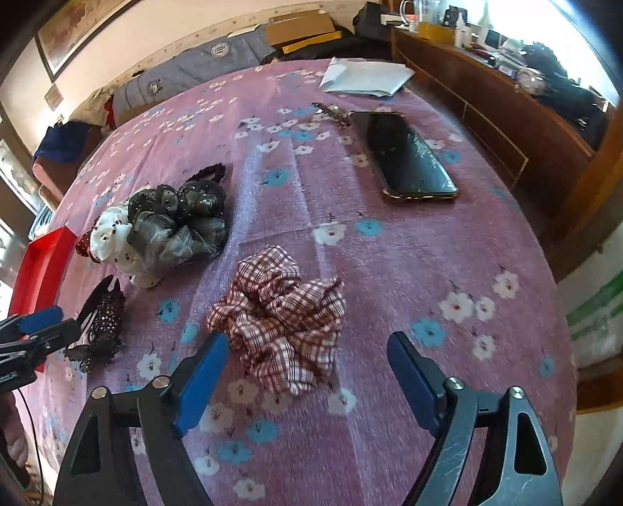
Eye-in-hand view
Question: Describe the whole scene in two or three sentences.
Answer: A table covered with a purple floral cloth holds several scrunchies, a smartphone, a folded white paper and a red tray at the left edge. Dark gripper jaws with blue pads reach in from the bottom and left of the view. Behind the table are a grey cloth item, a cardboard box and a cluttered wooden surface by a bright window.

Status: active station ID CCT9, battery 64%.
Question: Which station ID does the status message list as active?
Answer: CCT9

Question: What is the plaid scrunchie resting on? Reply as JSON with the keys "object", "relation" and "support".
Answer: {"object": "plaid scrunchie", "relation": "on", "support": "purple floral tablecloth"}

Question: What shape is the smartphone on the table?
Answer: A rectangle with rounded corners

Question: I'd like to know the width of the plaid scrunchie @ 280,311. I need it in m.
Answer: 0.077

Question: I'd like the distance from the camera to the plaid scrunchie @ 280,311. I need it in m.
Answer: 0.130

